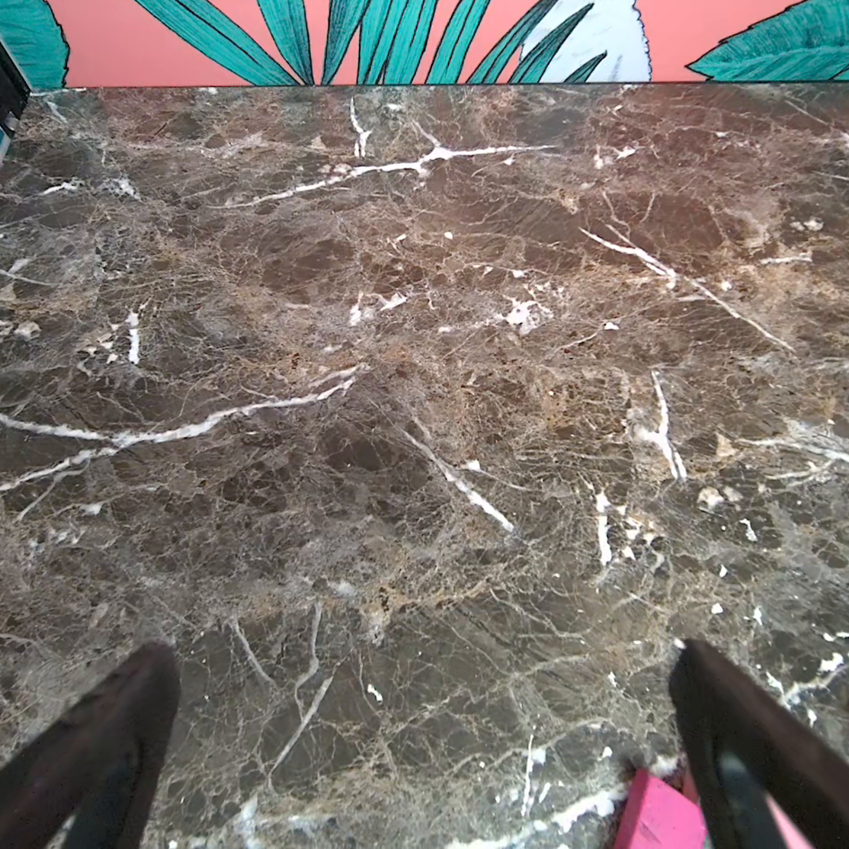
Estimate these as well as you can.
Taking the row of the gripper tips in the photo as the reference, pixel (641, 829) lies below it.
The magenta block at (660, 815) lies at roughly 9.0 in from the camera.
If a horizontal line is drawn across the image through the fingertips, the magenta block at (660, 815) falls below it.
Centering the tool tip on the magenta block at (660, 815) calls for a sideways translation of 4.2 in right.
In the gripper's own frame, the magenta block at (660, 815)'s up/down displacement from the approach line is 7.0 in down.
